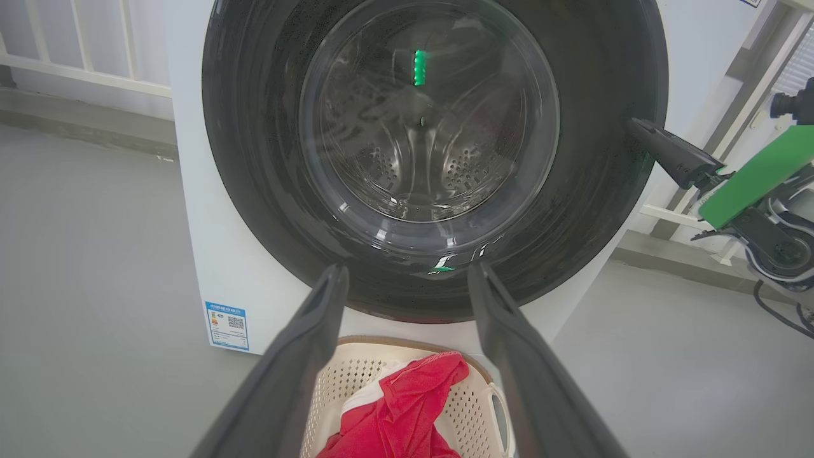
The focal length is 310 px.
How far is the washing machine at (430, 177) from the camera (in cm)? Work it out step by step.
Actual size ~ 59.9 cm
Edge pixels: (182, 177), (662, 177)
Size in pixels = 662 - 182 = 480 px
Distance = focal length * actual size / size in pixels = 310 * 59.9 / 480 = 38.7 cm
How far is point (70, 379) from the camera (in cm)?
46.7
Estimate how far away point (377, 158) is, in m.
0.409
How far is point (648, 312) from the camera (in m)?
1.020
